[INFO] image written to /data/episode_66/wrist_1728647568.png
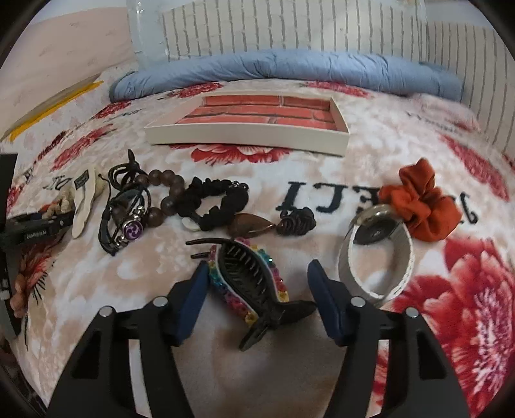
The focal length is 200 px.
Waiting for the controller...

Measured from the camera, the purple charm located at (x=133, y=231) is 15 cm away.
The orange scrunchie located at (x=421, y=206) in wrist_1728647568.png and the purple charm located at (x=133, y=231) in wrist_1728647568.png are 25 cm apart.
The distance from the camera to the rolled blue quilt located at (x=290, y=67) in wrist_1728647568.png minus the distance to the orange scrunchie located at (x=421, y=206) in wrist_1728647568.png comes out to 56 cm.
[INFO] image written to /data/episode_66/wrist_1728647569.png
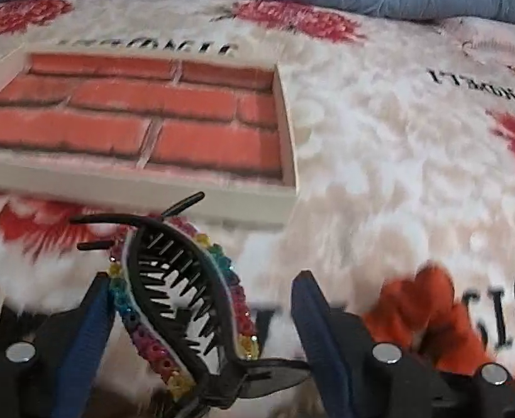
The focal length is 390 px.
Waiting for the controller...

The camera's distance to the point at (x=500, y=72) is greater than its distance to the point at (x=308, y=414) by 49 cm.
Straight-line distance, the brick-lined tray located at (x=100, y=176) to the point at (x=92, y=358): 19 cm.
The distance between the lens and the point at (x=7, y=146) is 30 cm.
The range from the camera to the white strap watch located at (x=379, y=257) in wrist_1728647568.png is 13 cm.
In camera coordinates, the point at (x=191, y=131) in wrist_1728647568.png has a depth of 27 cm.
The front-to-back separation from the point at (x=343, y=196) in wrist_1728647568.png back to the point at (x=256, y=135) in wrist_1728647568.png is 7 cm.
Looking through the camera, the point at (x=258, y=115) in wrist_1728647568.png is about 37 cm away.
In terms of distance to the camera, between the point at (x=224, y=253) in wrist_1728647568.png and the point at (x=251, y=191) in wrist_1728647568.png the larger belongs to the point at (x=251, y=191) in wrist_1728647568.png.
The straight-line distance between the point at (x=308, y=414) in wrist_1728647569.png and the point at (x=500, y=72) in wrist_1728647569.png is 79 cm.
